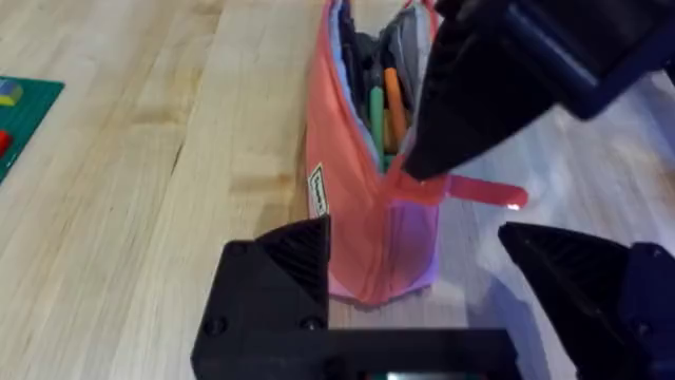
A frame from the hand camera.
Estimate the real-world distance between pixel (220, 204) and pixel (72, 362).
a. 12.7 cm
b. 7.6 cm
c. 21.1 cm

a.

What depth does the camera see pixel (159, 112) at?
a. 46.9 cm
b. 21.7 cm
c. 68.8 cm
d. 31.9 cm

d.

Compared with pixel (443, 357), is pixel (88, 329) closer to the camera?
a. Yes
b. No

b.

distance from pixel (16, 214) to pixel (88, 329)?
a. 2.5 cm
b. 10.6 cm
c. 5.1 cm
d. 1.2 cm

b.

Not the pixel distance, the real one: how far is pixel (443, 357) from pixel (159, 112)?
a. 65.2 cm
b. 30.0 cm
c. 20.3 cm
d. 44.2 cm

b.

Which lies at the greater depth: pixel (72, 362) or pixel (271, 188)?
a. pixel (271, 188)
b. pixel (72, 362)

a.

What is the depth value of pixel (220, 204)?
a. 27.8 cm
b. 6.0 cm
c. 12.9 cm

a.

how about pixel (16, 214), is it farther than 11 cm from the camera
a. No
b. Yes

b.

